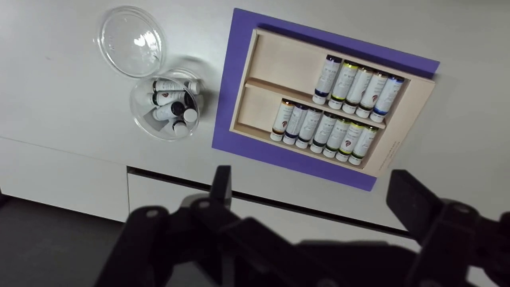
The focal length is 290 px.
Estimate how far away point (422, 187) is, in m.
0.13
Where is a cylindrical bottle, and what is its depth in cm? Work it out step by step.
Position in the image: (285, 109)
Edge pixels: (275, 141), (288, 100)
Size in pixels = √((288 − 275)² + (141 − 100)²) = 43 px
True size ≈ 7.7 cm
Distance from the camera = focal length × true size / size in pixels = 290 × 7.7 / 43 = 51.9 cm
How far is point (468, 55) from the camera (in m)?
0.44
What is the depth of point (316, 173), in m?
0.58
